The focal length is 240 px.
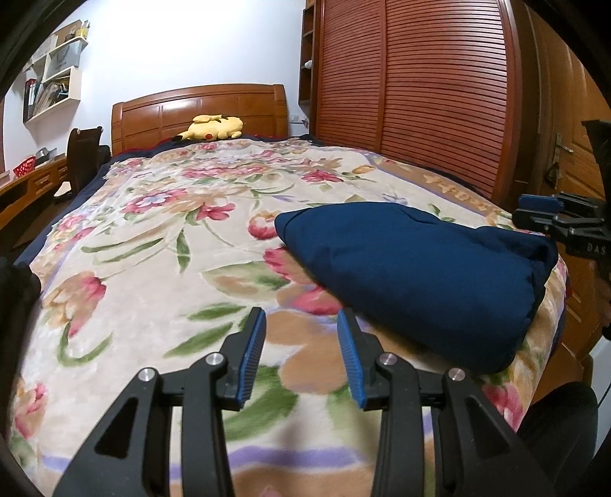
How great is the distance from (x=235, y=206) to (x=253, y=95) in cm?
163.8

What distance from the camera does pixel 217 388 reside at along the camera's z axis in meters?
0.065

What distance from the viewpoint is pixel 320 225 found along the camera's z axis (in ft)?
1.001

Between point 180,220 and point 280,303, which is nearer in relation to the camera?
point 280,303

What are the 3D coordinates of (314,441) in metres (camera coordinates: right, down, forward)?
(0.007, 0.130, 0.125)

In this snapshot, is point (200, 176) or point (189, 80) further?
point (189, 80)

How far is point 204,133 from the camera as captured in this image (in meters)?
1.363

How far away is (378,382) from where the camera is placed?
69 millimetres

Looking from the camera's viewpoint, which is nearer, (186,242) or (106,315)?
(106,315)

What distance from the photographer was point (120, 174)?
0.955 meters

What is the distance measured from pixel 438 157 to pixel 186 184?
1.005 m

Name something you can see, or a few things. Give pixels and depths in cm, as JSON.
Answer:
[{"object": "folded blue garment", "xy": [420, 275], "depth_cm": 17.8}, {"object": "flowery blanket", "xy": [153, 268], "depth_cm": 30.8}]

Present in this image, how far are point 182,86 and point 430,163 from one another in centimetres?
185.8

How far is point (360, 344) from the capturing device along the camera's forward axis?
8.9 cm

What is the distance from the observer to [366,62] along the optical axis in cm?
98.3

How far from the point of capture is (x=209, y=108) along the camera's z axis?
147.3cm

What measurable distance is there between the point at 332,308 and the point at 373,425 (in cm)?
14.2

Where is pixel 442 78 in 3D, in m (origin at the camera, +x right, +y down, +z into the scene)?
(0.589, -0.743, 0.649)
